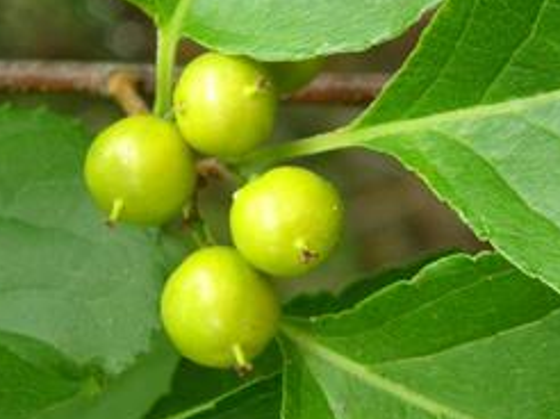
I'd like to know the distance between the brown twig at 89,80 and the point at 520,294. -> about 1.8 inches
which is nearer, the berry cluster at 258,210 or the brown twig at 89,80 -> the berry cluster
Roughly how far is the round fruit at 219,308 from the point at 187,140 in the actual scene? -> about 0.5 inches
From the camera's point of view, is the round fruit at 219,308 more than 14 inches away? True or false? -> false
How far away does the point at 520,294 sit from the point where this was shot? -> about 5.9 inches
please estimate depth for the point at 187,140 -> about 6.1 inches
